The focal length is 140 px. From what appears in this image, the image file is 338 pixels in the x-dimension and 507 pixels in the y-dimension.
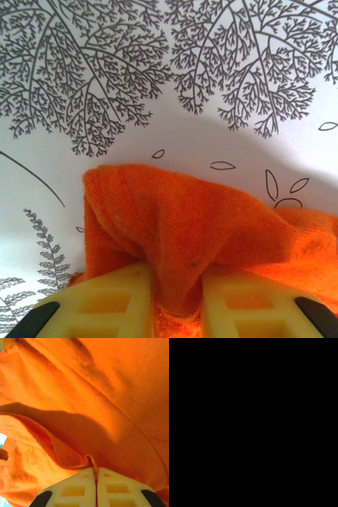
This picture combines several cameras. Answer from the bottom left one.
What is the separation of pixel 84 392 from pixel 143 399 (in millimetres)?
45

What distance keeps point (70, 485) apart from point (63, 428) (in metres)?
0.07

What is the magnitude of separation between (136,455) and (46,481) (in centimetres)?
11.2

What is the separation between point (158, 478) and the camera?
0.304 ft

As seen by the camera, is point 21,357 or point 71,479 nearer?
point 71,479

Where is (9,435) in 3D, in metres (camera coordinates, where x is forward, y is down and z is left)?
(0.166, 0.015, 0.087)

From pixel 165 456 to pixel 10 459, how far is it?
175 mm

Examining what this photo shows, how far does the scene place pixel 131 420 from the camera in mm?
99

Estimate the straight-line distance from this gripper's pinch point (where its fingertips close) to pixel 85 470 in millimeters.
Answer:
12

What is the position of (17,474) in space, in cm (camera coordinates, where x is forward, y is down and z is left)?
(17.6, 6.5, 8.3)

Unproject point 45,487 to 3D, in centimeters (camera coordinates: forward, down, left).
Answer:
(16.6, 7.7, 4.6)

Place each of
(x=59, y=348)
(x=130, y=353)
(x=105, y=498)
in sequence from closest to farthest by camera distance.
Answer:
(x=105, y=498), (x=130, y=353), (x=59, y=348)

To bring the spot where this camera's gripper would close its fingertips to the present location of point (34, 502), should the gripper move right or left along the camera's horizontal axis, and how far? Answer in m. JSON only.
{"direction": "left", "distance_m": 0.028}

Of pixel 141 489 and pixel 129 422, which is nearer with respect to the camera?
pixel 141 489

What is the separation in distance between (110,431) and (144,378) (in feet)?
0.15

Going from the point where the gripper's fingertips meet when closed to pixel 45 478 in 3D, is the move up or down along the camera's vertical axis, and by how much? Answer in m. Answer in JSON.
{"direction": "down", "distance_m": 0.029}

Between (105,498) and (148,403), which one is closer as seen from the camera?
(105,498)

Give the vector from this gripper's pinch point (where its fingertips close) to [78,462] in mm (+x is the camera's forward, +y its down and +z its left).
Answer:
(32, 0, 13)

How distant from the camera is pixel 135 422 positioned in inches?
3.84

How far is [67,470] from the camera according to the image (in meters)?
0.12

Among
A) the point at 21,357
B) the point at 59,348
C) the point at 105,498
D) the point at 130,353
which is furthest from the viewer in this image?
the point at 21,357

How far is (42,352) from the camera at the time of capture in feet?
0.38

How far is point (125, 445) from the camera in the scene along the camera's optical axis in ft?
0.34

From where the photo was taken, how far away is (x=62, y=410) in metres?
0.13

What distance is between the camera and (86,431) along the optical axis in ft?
0.40

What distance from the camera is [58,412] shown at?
130 millimetres

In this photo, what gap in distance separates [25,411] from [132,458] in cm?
11.7
